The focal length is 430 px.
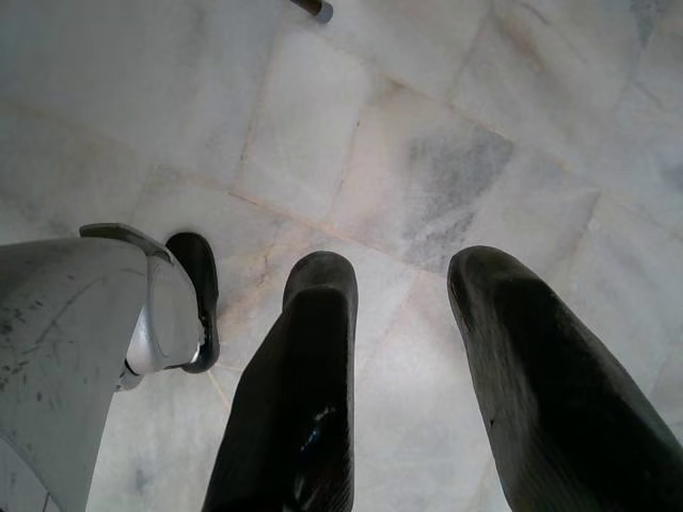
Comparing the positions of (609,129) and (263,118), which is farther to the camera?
(609,129)

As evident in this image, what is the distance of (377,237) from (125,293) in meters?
0.475

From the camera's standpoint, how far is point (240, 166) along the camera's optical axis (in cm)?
60.5

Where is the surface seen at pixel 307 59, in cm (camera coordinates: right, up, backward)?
(-5.0, 27.4, -61.2)

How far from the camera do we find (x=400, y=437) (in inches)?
26.84

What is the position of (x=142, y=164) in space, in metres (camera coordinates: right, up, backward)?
(-0.272, 0.117, -0.580)

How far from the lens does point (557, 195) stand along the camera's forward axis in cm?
71.1

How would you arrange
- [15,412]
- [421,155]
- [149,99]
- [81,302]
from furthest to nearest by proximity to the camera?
[421,155], [149,99], [81,302], [15,412]

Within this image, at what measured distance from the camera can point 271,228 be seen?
620 mm

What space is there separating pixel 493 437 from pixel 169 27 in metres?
0.653

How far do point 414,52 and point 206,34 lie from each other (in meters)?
0.300

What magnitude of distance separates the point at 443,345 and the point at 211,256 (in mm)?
382

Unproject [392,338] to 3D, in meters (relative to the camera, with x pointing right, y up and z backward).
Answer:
(0.076, -0.137, -0.669)

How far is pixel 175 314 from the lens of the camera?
0.311m

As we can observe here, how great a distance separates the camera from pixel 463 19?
656mm

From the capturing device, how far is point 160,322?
28.0 cm

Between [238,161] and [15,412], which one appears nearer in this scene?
[15,412]

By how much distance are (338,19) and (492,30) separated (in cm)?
24.4

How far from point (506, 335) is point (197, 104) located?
606 mm

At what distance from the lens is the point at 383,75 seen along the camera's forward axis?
2.088ft

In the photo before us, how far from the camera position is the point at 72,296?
0.518 feet

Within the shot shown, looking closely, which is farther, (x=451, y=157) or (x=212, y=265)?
(x=451, y=157)

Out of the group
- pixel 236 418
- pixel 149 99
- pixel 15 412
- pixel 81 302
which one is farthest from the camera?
pixel 149 99
